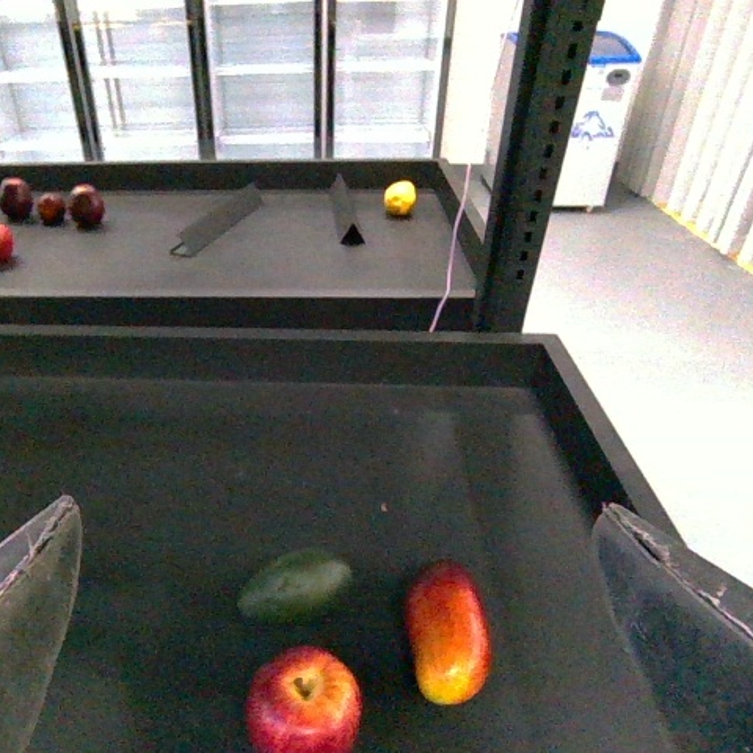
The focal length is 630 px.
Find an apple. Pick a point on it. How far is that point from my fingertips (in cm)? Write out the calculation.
Where the fingertips would meet: pixel (334, 523), depth ~ 10.0 cm
Apple: pixel (301, 700), depth ~ 41.3 cm
Ahead = object depth - fingertip depth = 41.3 - 10.0 = 31.3 cm
Right of the fingertips ~ 0.3 cm
Down from the fingertips ~ 18.8 cm
Straight-line distance = sqrt(ahead**2 + right**2 + down**2) = sqrt(31.3**2 + 0.3**2 + 18.8**2) = 36.5 cm
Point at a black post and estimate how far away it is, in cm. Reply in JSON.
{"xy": [537, 157], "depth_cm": 68.2}
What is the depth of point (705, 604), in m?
0.076
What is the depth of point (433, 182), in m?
1.463
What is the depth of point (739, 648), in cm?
7.1
